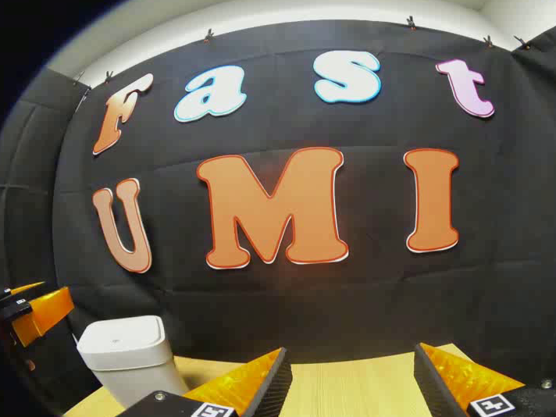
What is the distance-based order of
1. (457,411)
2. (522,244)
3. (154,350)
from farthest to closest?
1. (522,244)
2. (154,350)
3. (457,411)

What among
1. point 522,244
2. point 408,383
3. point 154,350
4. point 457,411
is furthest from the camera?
point 522,244

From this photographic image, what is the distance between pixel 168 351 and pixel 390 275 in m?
0.595

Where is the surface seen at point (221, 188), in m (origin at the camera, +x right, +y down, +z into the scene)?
(-0.150, -0.061, 0.640)

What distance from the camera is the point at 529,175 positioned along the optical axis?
49.3 cm

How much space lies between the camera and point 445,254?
0.575 m

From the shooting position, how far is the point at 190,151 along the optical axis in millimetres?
673

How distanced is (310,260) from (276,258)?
0.297 feet

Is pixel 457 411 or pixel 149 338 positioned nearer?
pixel 457 411

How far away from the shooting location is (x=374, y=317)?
23.84 inches

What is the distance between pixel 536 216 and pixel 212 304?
1090mm

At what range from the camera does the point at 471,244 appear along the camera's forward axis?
55.9cm

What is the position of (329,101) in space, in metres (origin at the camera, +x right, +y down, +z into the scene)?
(0.120, -0.341, 0.625)

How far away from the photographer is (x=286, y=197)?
0.624 m

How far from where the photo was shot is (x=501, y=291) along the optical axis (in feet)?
1.708

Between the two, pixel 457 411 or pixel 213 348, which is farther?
pixel 213 348

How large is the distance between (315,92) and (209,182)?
400 millimetres

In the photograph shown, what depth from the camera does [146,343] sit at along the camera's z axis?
0.360m

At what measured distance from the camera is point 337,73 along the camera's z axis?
2.051ft

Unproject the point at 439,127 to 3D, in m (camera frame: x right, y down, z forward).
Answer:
(0.442, -0.291, 0.578)

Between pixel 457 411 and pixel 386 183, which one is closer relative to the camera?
pixel 457 411

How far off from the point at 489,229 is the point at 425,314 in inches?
14.44

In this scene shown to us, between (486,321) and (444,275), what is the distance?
30.0 cm
